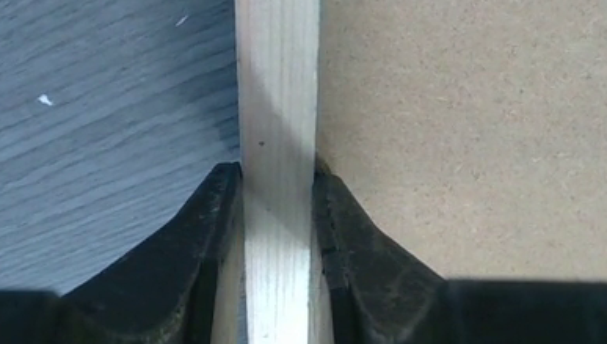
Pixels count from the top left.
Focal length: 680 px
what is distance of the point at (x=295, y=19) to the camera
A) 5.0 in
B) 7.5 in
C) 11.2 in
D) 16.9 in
A) 5.0 in
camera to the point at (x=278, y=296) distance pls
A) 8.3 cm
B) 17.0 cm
B) 17.0 cm
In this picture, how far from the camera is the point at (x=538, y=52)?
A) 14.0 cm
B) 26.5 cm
A) 14.0 cm
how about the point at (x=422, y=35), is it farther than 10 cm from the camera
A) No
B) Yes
B) Yes
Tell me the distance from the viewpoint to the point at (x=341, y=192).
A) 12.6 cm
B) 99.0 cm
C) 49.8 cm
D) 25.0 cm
A) 12.6 cm
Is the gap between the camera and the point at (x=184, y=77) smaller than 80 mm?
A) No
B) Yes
A) No
